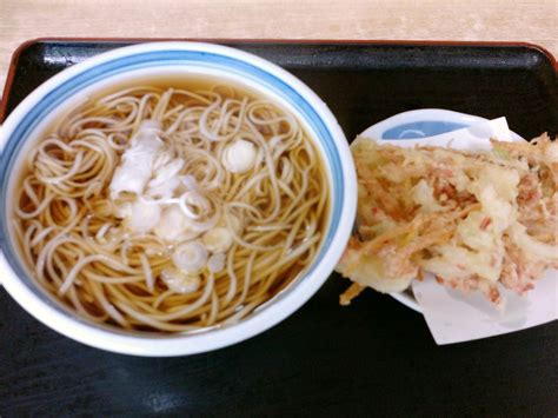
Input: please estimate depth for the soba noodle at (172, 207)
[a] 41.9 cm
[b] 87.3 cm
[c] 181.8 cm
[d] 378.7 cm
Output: [a]
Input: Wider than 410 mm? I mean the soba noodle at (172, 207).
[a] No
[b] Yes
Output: [a]
